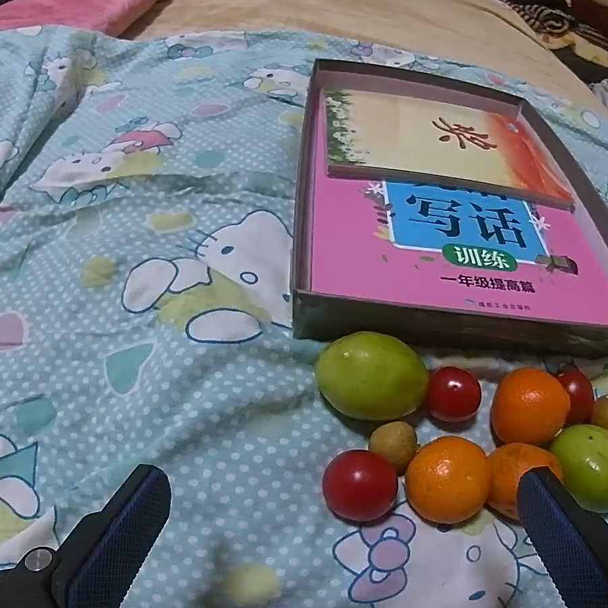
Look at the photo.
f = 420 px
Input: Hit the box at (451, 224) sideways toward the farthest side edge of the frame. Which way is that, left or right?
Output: left
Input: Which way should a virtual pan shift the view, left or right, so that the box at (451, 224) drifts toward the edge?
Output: left
